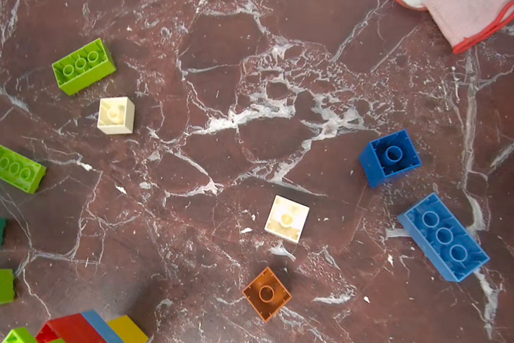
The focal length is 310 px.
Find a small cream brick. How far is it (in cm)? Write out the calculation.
Pixel: (116, 107)
Opposite edges: (115, 97), (115, 133)
Size in the image = 133 − 97 = 36 px
Physical size ≈ 3.8 cm
Distance = focal length × physical size ÷ size in the image = 310 × 3.8 ÷ 36 = 32.7 cm
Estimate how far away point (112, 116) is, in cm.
33.5
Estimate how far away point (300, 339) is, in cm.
28.0
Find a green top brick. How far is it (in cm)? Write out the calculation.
Pixel: (86, 65)
Opposite edges: (56, 82), (109, 53)
Size in the image = √((109 − 56)² + (82 − 53)²) = 60 px
Physical size ≈ 7.1 cm
Distance = focal length × physical size ÷ size in the image = 310 × 7.1 ÷ 60 = 36.7 cm
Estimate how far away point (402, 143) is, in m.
0.266
